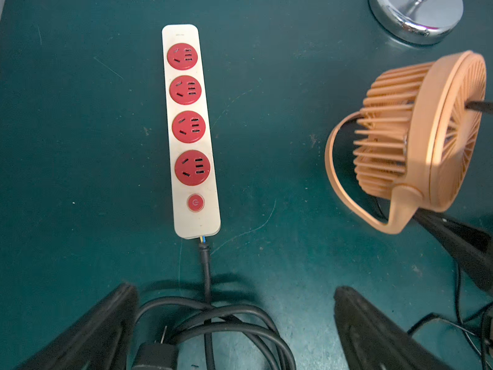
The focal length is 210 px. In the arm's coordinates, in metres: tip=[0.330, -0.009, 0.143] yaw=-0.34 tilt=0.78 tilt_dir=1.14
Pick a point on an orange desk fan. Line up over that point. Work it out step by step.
Orange desk fan: pixel (417, 134)
Spot straight below the gripper: (225, 269)
Error right in the image ≈ 0.142 m
Error up in the image ≈ 0.097 m
Image right, in the arm's axes = (cos(yaw), sin(yaw)) = (cos(-0.34), sin(-0.34)) = (0.943, -0.333)
Image up, in the arm's axes = (-sin(yaw), cos(yaw)) = (0.333, 0.943)
Move = error right · image right + error up · image up = 0.142 · (0.943, -0.333) + 0.097 · (0.333, 0.943) = (0.166, 0.044) m
Target = tip + move = (0.330, -0.009) + (0.166, 0.044) = (0.496, 0.035) m
Distance to move = √(0.166² + 0.044²) = 0.172 m
Lined up before the move (within 0.02 m)? 0.172 ≥ 0.02, so no
